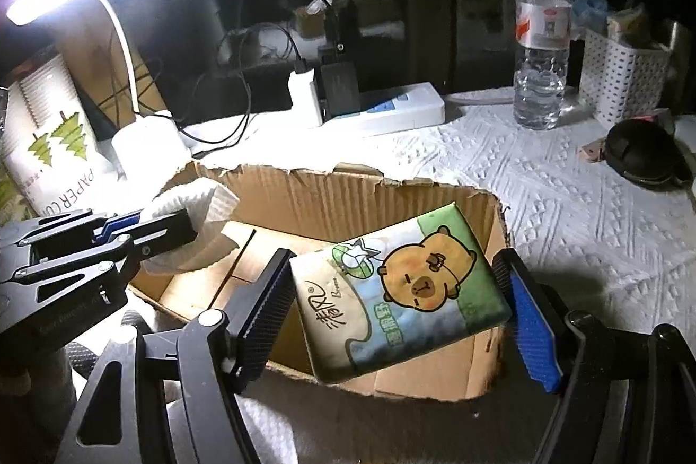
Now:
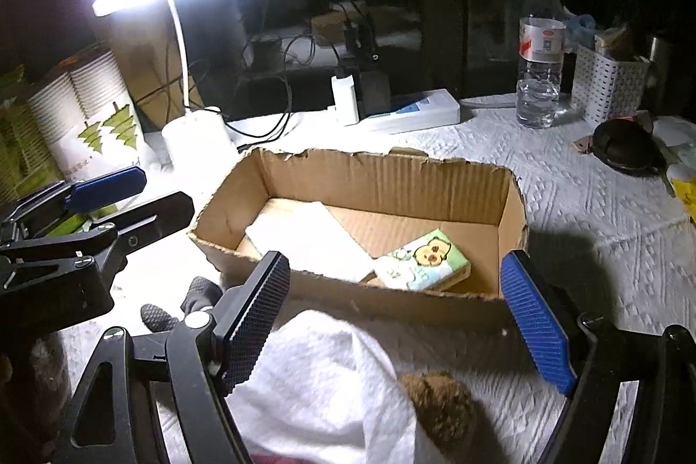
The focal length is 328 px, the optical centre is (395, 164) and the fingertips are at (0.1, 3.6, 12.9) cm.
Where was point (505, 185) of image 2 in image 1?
[488, 214]
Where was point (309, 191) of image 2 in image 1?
[250, 213]
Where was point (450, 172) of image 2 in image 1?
[414, 196]
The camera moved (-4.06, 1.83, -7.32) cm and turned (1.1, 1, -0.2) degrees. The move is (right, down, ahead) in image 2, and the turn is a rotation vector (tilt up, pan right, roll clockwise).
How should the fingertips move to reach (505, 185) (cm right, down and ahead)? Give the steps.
In image 1: (488, 214)
Lens distortion: small
With the camera's turn undone = (488, 214) rotated by (-1.1, -1, 0.2) degrees = (482, 221)
Shift in y = 221 - 185 = 36 px
Pixels from centre = 221 - 164 = 57 px
Depth = (focal length * move down - pixels from centre * move ahead) / shift = (328 * 1.83 - 57 * (-7.32)) / 36 = (600.24 - (-417.24)) / 36 = 1017.48 / 36 = 28.3 cm
Right of the camera ≈ 9.9 cm
Down from the camera ≈ 1.9 cm
Offset = (right, down, depth) - fingertips = (9.9, 1.9, 28.3) - (0.1, 3.6, 12.9) = (9.8, -1.7, 15.4) cm
Between the fingers? no
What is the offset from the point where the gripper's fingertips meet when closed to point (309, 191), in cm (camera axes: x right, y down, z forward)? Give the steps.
In image 1: (250, 213)
Lens distortion: too large to triangulate
Depth by eye ≈ 33.7 cm
Right of the camera ≈ -9.1 cm
Down from the camera ≈ 2.9 cm
Offset = (right, down, depth) - fingertips = (-9.1, 2.9, 33.7) - (0.1, 3.6, 12.9) = (-9.2, -0.7, 20.8) cm
Between the fingers? no
